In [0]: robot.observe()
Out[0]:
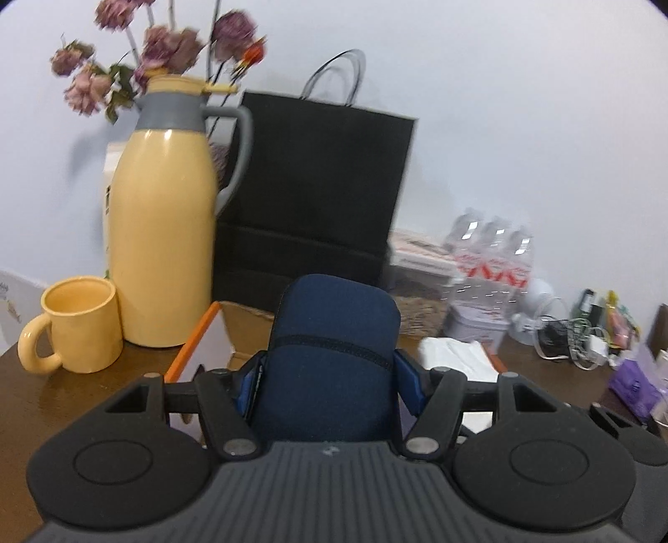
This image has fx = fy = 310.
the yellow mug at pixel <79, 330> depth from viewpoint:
237 millimeters.
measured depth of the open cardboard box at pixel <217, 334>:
315 millimeters.
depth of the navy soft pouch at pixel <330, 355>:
130 millimeters.
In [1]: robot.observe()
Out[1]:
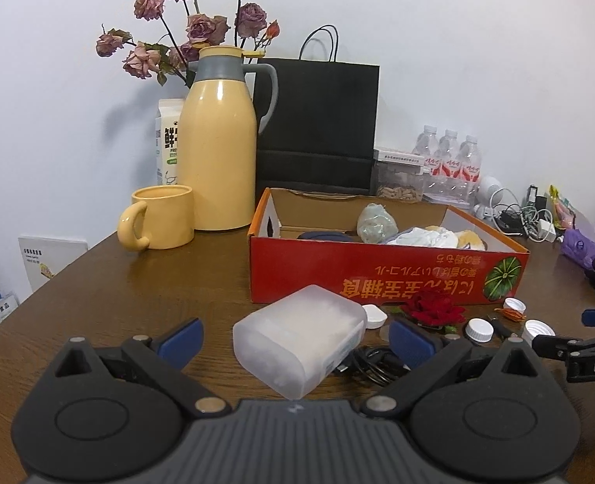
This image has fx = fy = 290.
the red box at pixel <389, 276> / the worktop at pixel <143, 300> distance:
252 millimeters.
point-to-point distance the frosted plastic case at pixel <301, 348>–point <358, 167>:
478 millimeters.
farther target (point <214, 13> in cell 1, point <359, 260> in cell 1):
Point <214, 13> in cell 1.
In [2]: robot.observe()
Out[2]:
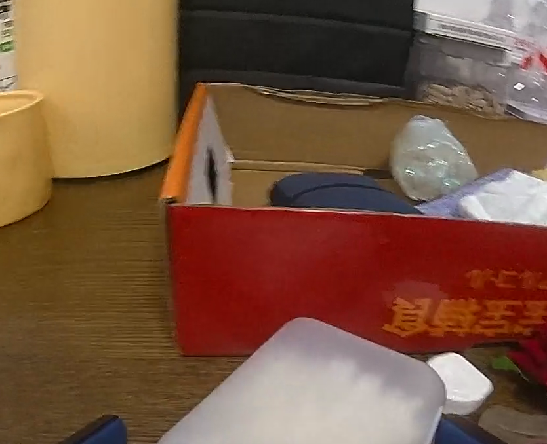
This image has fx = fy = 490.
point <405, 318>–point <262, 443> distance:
105 millimeters.
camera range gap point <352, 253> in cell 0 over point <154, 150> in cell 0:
178 millimeters.
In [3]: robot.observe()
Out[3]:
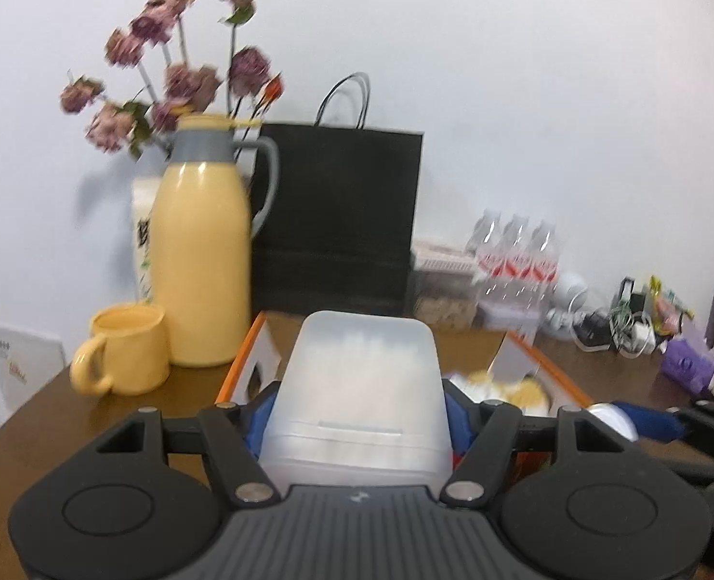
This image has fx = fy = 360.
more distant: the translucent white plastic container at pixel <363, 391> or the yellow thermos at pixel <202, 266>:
The yellow thermos.
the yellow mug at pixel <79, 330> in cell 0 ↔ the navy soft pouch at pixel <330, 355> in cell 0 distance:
277 millimeters.
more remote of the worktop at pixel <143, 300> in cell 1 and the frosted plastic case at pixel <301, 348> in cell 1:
The worktop.
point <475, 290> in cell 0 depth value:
539 millimeters.
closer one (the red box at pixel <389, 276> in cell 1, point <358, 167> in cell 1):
The red box at pixel <389, 276> in cell 1.
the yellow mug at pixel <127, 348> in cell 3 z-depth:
328 millimeters.
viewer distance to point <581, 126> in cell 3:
605 millimeters.
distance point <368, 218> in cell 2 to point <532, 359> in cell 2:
100 millimeters.
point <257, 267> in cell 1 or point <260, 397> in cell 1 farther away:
Point <257, 267> in cell 1.
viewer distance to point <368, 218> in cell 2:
171 millimeters.
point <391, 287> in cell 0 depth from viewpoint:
460 millimeters.
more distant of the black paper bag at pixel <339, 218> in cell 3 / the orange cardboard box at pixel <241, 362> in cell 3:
The black paper bag.
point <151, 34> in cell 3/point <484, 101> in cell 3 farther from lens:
Point <484, 101> in cell 3.
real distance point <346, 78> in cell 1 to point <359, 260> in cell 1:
436 millimeters.
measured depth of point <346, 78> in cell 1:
521 millimeters.
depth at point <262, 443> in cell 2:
110 millimeters.
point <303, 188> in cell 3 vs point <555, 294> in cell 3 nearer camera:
Point <303, 188> in cell 3.
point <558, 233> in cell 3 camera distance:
669 millimeters.
